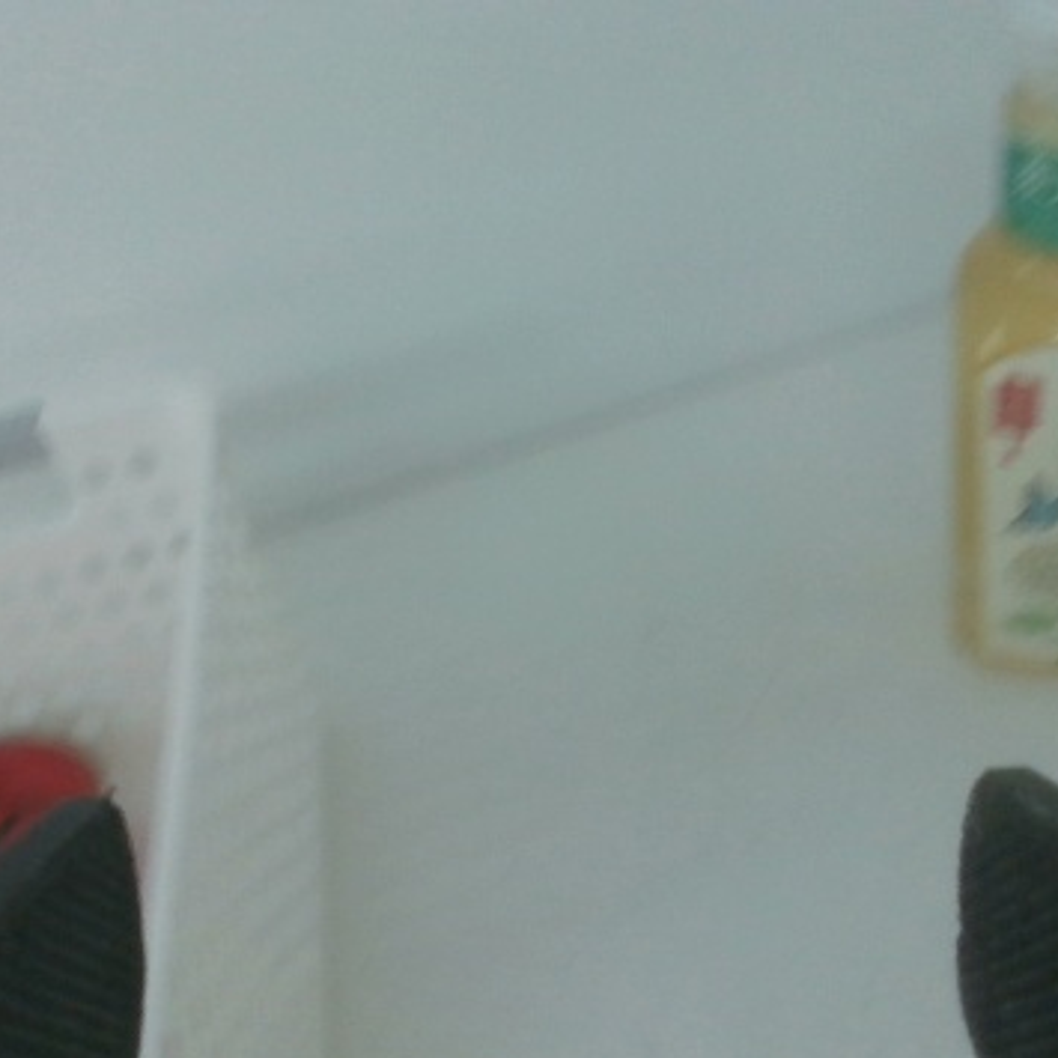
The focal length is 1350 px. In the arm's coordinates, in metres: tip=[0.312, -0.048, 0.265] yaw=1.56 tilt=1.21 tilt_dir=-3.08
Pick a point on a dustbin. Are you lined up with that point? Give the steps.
Dustbin: at (198, 597)
Spot straight below the gripper: below the picture
Gap right in the picture ≈ -0.107 m
Gap up in the picture ≈ 0.169 m
Picture right, in the arm's axes = (cos(yaw), sin(yaw)) = (cos(1.56), sin(1.56)) = (0.011, 1.000)
Picture up, in the arm's axes = (-sin(yaw), cos(yaw)) = (-1.000, 0.011)
Move = gap right × picture right + gap up × picture up = -0.107 × (0.011, 1.000) + 0.169 × (-1.000, 0.011) = (-0.170, -0.105) m
Target = tip + move = (0.312, -0.048) + (-0.170, -0.105) = (0.142, -0.153) m
Length of the move = √((-0.170)² + (-0.105)²) = 0.200 m
Lined up (within 0.02 m)? 0.200 ≥ 0.02, so no
